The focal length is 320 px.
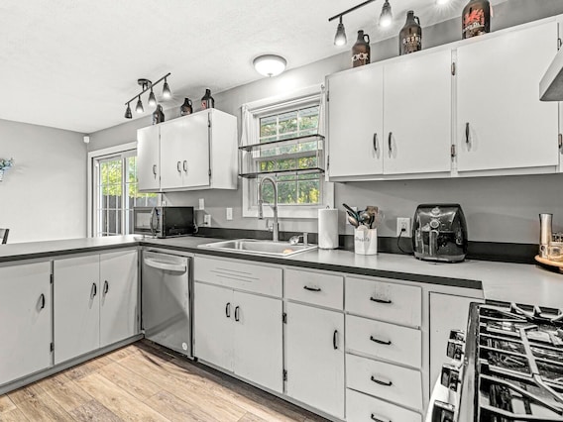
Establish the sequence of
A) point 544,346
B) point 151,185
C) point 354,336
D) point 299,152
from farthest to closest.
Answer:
point 151,185 → point 299,152 → point 354,336 → point 544,346

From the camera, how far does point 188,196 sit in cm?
354

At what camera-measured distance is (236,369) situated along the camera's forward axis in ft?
7.15

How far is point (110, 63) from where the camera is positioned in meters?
2.69

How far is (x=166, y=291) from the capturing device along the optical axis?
264cm

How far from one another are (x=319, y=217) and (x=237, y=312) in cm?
88

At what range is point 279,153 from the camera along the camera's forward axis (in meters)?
2.84

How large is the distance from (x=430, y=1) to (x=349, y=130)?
0.85 meters

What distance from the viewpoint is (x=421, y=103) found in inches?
71.8

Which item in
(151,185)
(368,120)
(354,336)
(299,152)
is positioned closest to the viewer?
(354,336)

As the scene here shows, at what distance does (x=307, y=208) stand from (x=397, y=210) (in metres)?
0.75

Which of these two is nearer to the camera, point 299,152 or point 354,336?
point 354,336

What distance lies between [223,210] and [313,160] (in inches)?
43.7

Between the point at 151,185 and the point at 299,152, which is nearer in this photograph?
the point at 299,152

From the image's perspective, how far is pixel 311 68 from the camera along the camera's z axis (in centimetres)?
261

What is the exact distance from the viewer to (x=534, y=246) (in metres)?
1.75

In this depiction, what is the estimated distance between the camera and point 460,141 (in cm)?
172

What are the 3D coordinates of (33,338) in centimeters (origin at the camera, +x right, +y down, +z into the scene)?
(-172, 88, 222)

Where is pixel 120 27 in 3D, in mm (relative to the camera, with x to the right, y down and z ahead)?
(-1081, -1236, 2151)

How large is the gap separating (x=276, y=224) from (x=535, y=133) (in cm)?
177

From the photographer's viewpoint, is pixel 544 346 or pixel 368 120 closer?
pixel 544 346

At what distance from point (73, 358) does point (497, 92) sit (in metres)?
3.30

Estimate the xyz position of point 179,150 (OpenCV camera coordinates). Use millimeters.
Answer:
(-995, -598, 3132)
